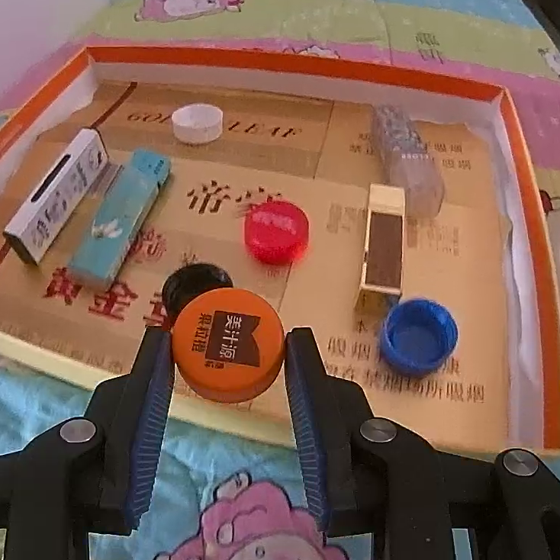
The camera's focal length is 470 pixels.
Prompt: To swap the blue cap located at column 419, row 336 and the red cap located at column 276, row 231, which way should someone at the camera slide the red cap located at column 276, row 231, right or left?
a. left
b. right
Response: b

Prompt: If a divider is placed between the red cap located at column 276, row 231 and the blue cap located at column 419, row 336, on which side of it in the image does the red cap located at column 276, row 231 end up, right or left?
a. left
b. right
Response: a

Prompt: Moving straight from the camera at a steady speed, which of the white cap located at column 197, row 122 or the blue cap located at column 419, row 336 would be reached later?
a. the white cap
b. the blue cap
Response: a

Prompt: If y coordinates were measured upward from the bottom edge of the photo, which of the blue cap located at column 419, row 336 or the red cap located at column 276, row 231 would have the smaller y?
a. the red cap
b. the blue cap
Response: b

Prompt: If the only one of the blue cap located at column 419, row 336 and the white cap located at column 197, row 122 left unmoved is the one nearest the lens, is the blue cap located at column 419, row 336 left unmoved?
a. no
b. yes
Response: b

